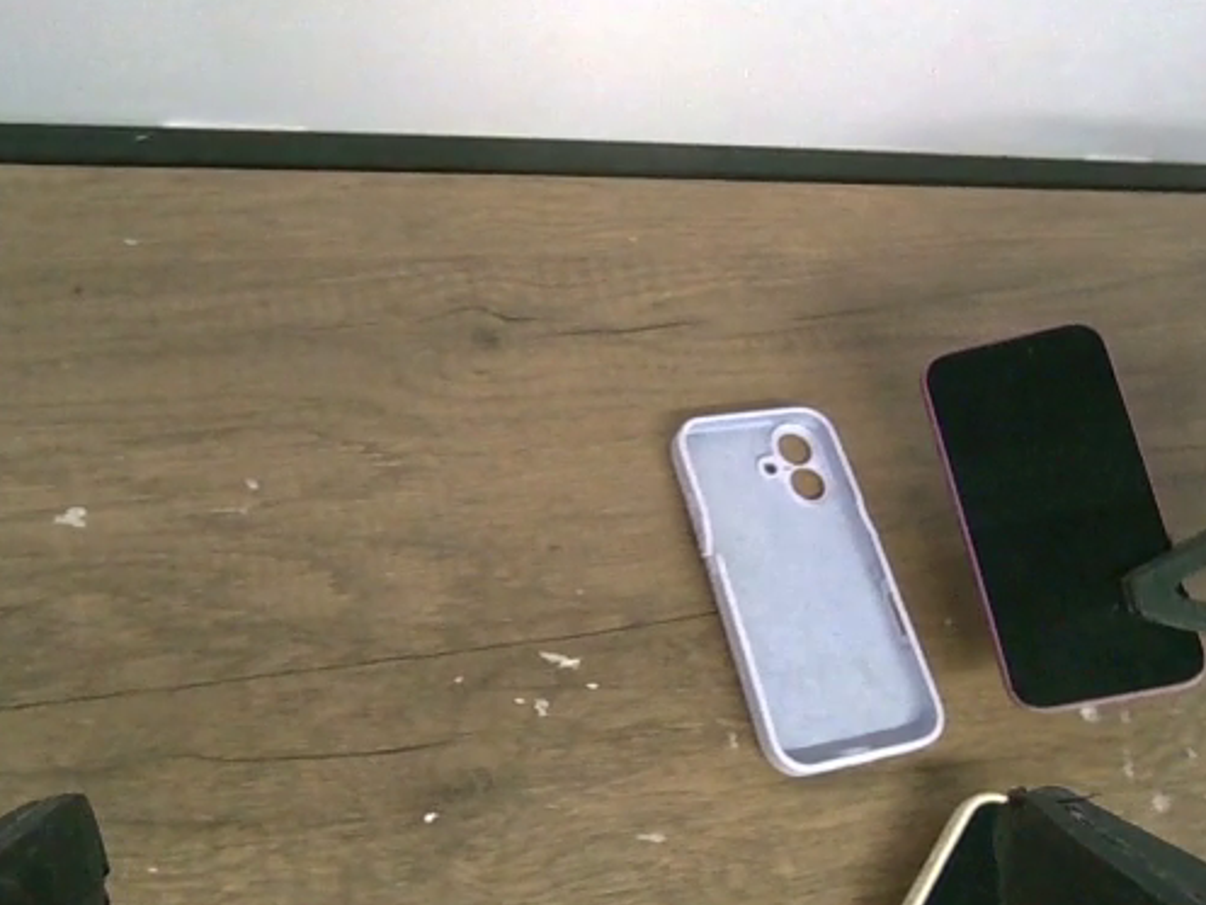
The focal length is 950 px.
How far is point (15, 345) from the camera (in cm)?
36.1
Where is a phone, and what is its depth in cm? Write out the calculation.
Pixel: (1034, 435)
Edge pixels: (1012, 341), (1112, 696)
Apparent span = √((1112 - 1012)² + (696 - 341)²) = 369 px
True span ≈ 14.3 cm
Distance from the camera = focal length × true span / apparent span = 950 × 14.3 / 369 = 36.8 cm
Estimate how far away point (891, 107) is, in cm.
51.9
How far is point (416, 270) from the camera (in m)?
0.418
